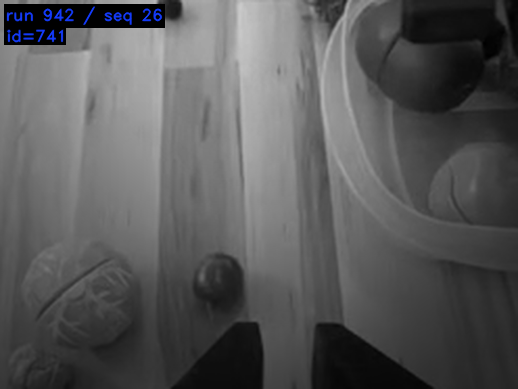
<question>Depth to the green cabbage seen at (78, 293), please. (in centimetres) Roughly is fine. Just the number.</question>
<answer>29</answer>
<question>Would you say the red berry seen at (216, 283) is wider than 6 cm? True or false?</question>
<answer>false</answer>
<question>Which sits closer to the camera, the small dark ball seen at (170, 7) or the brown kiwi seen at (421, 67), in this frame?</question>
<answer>brown kiwi</answer>
